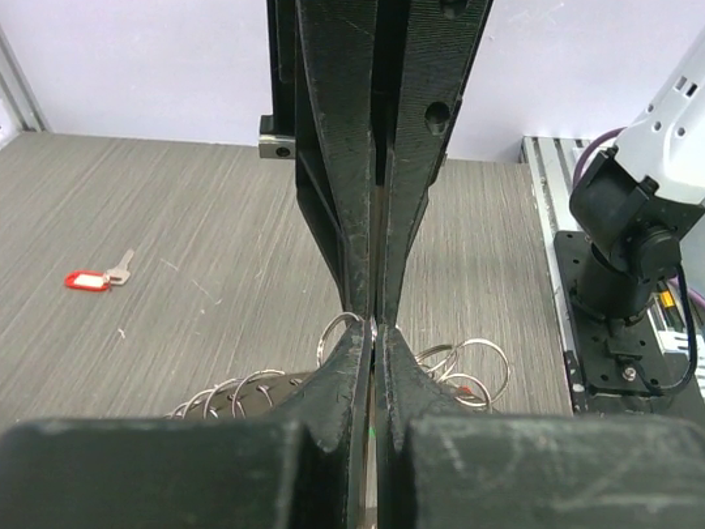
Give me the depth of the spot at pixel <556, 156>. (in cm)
67.3 cm
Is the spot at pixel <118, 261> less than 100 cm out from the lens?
yes
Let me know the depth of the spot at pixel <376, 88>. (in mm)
161 mm
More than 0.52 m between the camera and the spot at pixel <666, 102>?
no
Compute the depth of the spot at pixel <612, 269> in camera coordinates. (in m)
0.418 m
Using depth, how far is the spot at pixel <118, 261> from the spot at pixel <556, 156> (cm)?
55.1 cm
